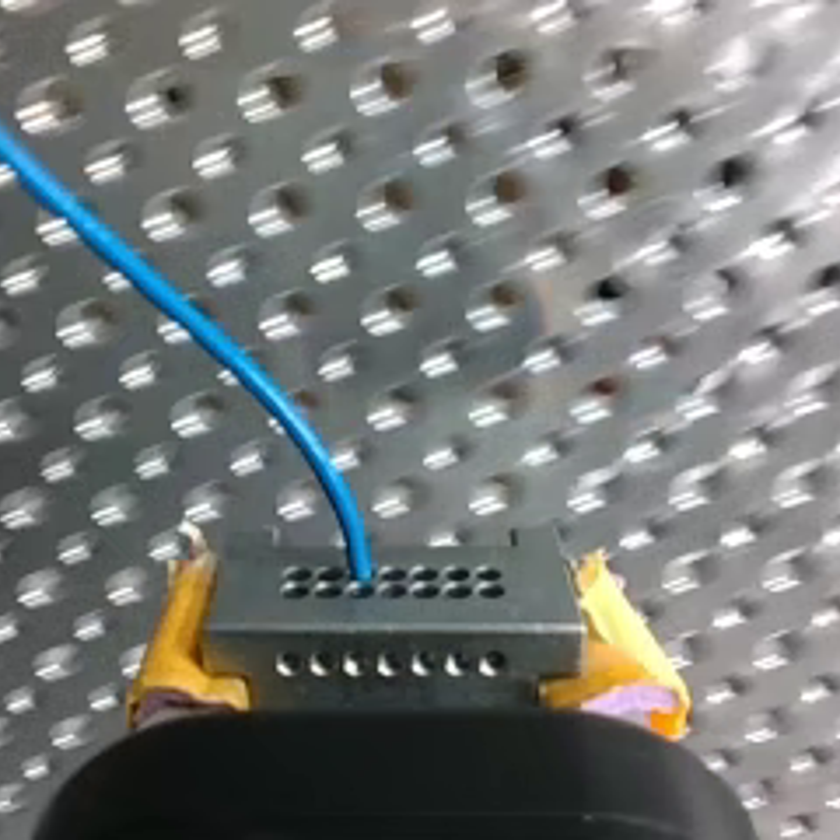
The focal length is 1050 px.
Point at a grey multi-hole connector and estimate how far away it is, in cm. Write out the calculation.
Pixel: (449, 635)
Edge pixels: (208, 619), (579, 619)
Size in the image = 579 − 208 = 371 px
Actual size ≈ 4.3 cm
Distance = focal length × actual size ÷ size in the image = 1050 × 4.3 ÷ 371 = 12.2 cm
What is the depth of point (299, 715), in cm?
8.9
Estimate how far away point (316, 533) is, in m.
0.22
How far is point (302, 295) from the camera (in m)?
0.20
